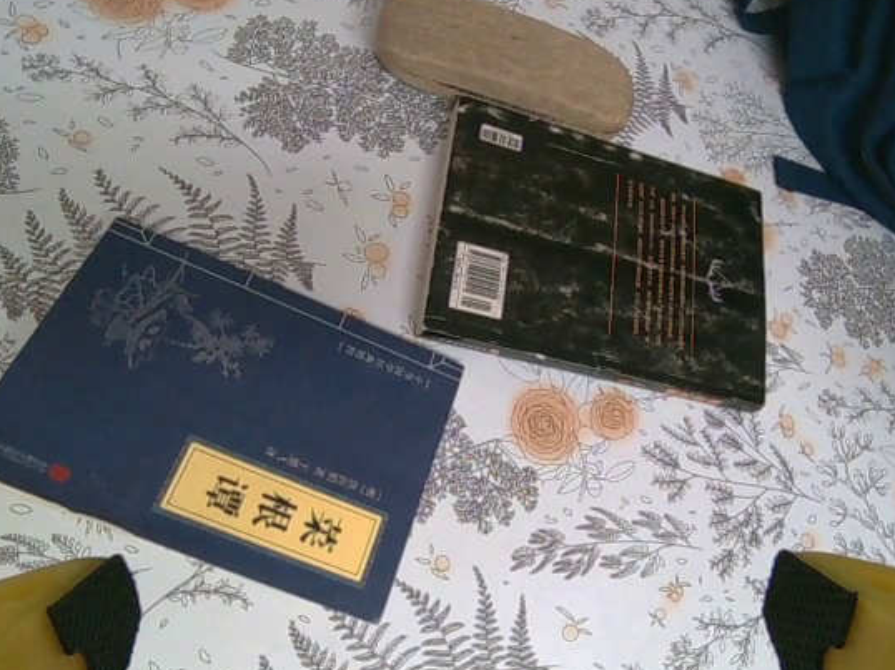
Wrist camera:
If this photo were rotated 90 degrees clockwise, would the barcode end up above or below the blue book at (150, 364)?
Below

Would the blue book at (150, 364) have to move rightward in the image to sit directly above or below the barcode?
Yes

